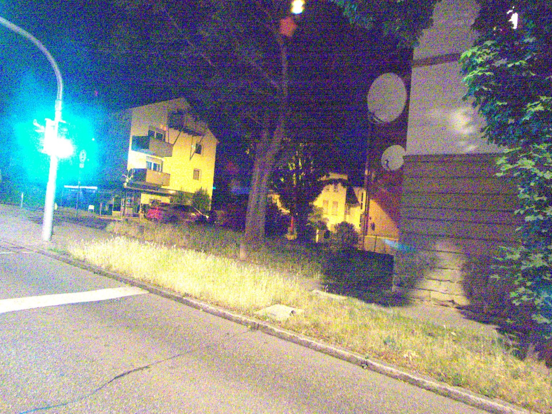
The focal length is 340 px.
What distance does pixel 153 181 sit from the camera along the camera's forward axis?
1182 inches

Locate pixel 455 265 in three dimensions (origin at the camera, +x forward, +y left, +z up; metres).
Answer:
(6.61, -3.51, -1.10)

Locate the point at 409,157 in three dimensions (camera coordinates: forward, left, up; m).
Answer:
(7.28, -2.86, 1.02)

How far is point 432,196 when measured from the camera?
7.01 metres

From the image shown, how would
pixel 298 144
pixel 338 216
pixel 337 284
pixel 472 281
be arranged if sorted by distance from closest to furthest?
1. pixel 472 281
2. pixel 337 284
3. pixel 298 144
4. pixel 338 216

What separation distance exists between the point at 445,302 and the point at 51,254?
27.5ft

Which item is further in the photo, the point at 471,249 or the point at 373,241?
the point at 373,241

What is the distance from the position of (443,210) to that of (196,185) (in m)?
31.9

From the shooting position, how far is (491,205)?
6428mm

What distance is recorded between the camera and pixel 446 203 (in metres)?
6.85

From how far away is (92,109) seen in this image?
34371mm

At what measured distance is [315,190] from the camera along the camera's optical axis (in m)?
21.6

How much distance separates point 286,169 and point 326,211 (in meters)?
21.5

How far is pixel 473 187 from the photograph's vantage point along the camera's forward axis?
21.7 feet

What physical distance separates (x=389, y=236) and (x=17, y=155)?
43.3 m

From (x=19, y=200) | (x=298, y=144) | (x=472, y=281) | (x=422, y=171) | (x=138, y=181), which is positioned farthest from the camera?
(x=138, y=181)

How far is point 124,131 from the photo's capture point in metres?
30.0

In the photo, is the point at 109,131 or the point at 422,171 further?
the point at 109,131

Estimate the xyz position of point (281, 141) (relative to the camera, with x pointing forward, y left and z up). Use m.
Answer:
(11.64, -0.17, 2.15)

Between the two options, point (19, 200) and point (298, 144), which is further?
point (19, 200)

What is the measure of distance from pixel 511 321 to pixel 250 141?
19516mm

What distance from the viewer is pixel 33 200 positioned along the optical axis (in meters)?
25.3

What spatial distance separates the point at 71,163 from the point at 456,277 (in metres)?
36.5
